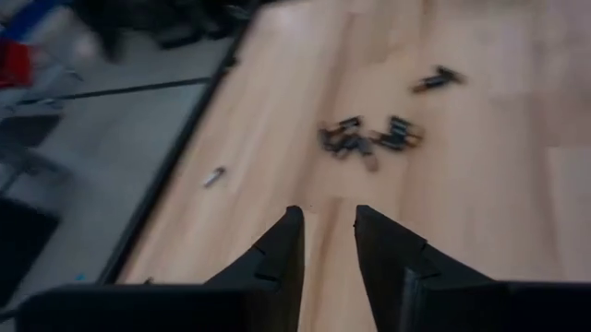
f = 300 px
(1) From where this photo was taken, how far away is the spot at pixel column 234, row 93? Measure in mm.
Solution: It's 585 millimeters away.
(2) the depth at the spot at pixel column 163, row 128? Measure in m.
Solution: I'd estimate 2.182 meters.
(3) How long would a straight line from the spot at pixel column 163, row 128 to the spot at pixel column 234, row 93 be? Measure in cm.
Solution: Around 181.7 centimeters.
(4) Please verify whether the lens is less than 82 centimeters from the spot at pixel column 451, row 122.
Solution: Yep.
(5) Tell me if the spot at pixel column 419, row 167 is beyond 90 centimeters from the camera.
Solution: Nope.
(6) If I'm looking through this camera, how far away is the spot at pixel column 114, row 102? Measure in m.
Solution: About 2.735 meters.
